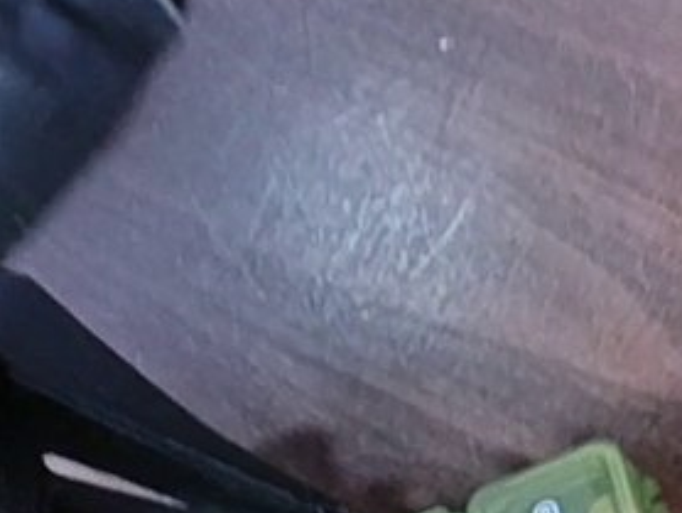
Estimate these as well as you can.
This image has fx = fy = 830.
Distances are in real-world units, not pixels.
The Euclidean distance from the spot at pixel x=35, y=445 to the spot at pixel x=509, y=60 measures 0.13 meters.
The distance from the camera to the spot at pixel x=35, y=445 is 0.13 meters.
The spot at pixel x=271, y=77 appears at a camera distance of 0.22 meters.
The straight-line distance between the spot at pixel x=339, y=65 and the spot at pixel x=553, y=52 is 0.06 meters.
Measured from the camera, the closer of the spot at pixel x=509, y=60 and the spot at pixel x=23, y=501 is the spot at pixel x=23, y=501.
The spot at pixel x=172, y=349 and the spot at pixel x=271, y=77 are 0.08 meters apart.
